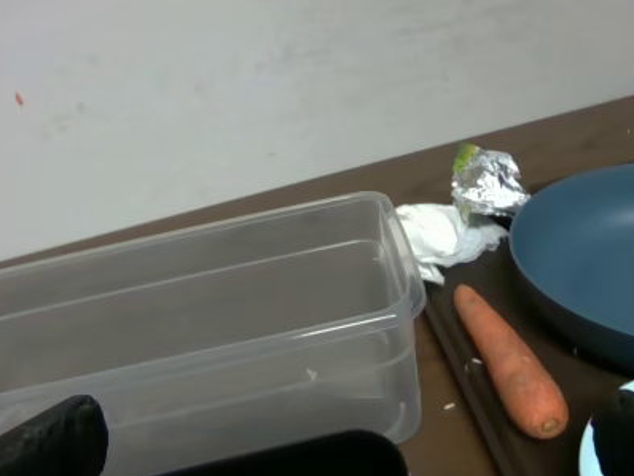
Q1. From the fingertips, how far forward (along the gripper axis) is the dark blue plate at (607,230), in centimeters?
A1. 28 centimeters

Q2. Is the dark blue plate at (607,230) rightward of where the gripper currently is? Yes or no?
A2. Yes

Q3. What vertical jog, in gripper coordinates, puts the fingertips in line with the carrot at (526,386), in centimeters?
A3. Down: 11 centimeters

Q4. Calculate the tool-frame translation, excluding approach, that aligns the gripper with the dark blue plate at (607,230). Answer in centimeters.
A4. Right: 19 centimeters / down: 10 centimeters

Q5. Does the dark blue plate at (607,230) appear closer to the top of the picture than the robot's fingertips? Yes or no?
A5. Yes

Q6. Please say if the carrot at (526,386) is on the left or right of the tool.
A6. Right

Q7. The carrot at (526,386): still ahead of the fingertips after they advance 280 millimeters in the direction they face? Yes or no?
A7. No

